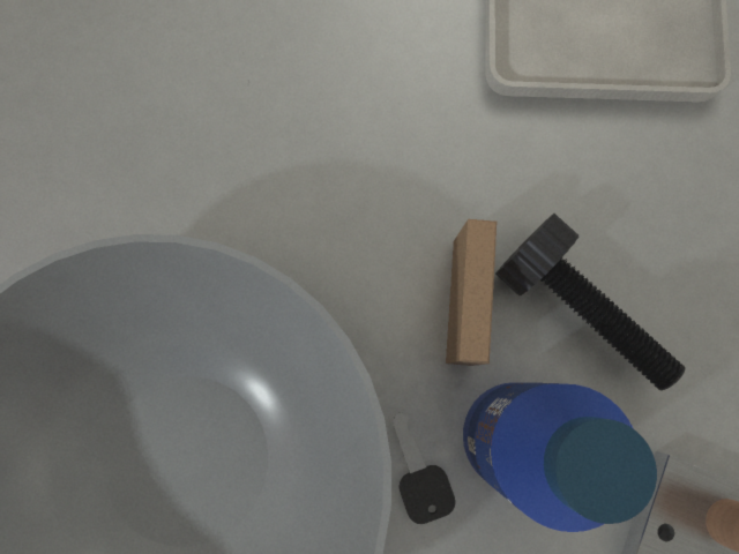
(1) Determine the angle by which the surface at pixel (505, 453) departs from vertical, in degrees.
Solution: 29°
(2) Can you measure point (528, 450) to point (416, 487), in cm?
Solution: 10 cm
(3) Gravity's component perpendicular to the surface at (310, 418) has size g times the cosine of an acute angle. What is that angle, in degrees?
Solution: 43°
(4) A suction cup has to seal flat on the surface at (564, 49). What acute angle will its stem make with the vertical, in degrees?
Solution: 0°
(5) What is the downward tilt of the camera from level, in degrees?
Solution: 81°
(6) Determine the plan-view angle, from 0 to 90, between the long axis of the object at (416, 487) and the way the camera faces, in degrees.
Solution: 23°
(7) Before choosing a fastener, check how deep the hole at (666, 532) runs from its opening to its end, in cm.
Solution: 1 cm
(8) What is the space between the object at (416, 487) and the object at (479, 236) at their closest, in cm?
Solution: 3 cm
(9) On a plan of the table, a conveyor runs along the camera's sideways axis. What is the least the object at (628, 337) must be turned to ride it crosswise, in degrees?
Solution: 49°
